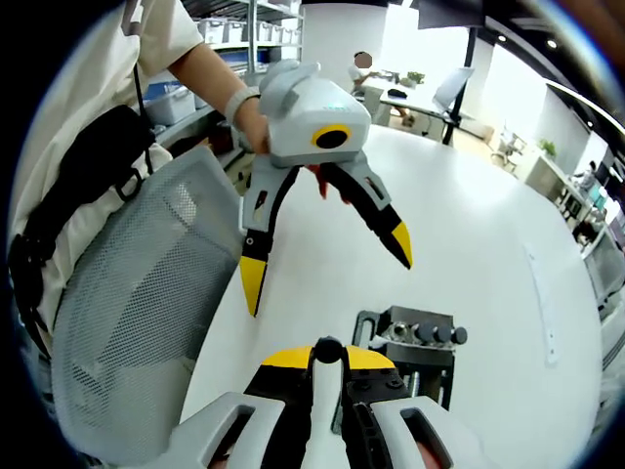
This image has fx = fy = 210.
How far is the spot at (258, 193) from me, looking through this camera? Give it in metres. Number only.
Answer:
0.161
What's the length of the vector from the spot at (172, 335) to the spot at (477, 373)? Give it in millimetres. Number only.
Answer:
418
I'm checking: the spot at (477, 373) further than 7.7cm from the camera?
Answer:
Yes.
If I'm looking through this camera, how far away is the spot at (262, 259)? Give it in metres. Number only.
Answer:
0.161
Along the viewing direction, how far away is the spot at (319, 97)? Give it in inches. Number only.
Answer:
4.2
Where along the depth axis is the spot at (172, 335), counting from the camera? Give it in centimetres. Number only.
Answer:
20.6
